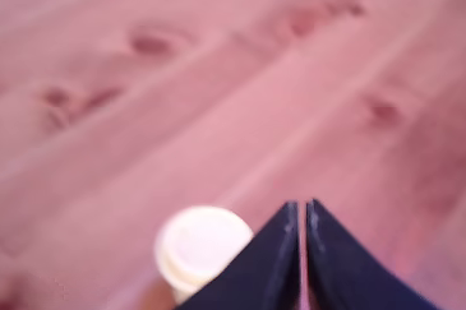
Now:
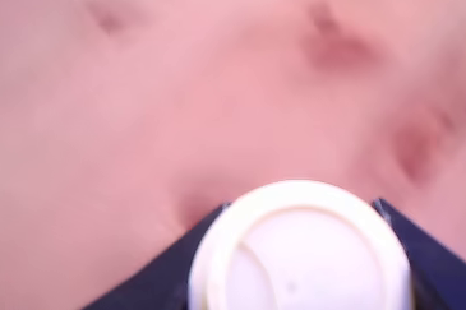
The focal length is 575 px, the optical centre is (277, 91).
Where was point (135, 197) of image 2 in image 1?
[103, 27]
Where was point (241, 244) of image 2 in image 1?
moved
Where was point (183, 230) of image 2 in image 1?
[131, 51]
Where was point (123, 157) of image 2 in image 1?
[97, 7]
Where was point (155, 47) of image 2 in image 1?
out of view
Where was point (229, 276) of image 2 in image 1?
moved
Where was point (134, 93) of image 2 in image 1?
out of view
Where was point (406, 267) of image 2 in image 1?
on the gripper
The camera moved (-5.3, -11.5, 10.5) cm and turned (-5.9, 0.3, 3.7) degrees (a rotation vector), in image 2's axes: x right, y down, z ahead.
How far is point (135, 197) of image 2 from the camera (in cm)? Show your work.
Match in image 1: (103, 27)
Lens distortion: small
Without the rotation = (103, 27) rotated by (5.9, -0.3, -3.7) degrees = (91, -22)
Disparity in y = -22 - 197 = -219 px
Pixels from centre = -22 - 91 = -113 px
Depth = (focal length * move down - pixels from centre * move ahead) / disparity = (575 * (-11.5) - (-113) * 10.5) / (-219) = (-6612.5 - (-1186.5)) / (-219) = -5426 / (-219) = 24.8 cm
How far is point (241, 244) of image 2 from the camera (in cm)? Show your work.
Match in image 1: it moved, so can't triangulate
Depth ≈ 9.2 cm
